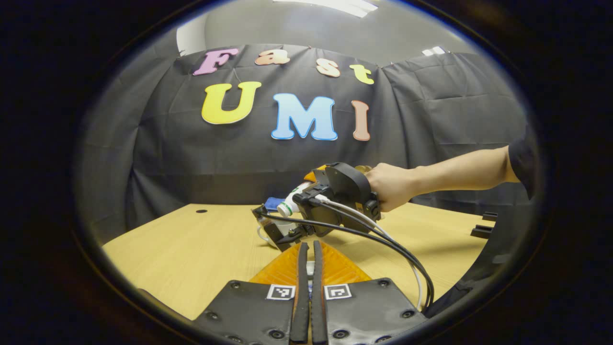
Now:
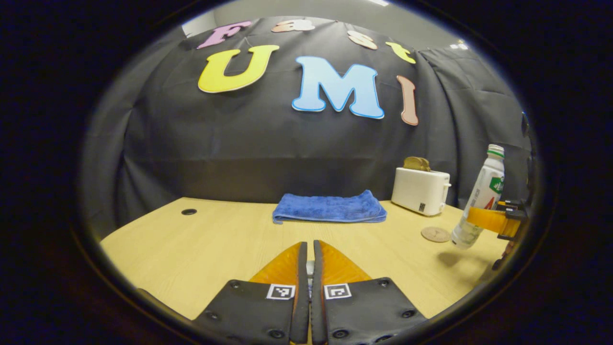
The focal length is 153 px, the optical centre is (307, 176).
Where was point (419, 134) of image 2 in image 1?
[371, 146]
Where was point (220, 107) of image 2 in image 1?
[221, 135]
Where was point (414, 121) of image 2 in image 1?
[366, 137]
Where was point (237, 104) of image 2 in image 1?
[233, 134]
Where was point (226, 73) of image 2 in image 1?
[223, 107]
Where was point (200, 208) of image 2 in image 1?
[209, 209]
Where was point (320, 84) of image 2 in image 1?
[290, 118]
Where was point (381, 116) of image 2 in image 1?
[335, 138]
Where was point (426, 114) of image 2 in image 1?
[379, 129]
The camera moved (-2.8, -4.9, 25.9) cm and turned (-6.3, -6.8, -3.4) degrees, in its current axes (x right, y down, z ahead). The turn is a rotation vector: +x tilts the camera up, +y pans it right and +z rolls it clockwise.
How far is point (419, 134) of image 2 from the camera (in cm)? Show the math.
Same point in image 1: (371, 146)
Lens distortion: too large to triangulate
Depth by eye ≈ 60.2 cm
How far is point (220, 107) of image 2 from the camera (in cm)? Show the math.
Same point in image 1: (221, 135)
Lens distortion: too large to triangulate
Depth by eye ≈ 46.8 cm
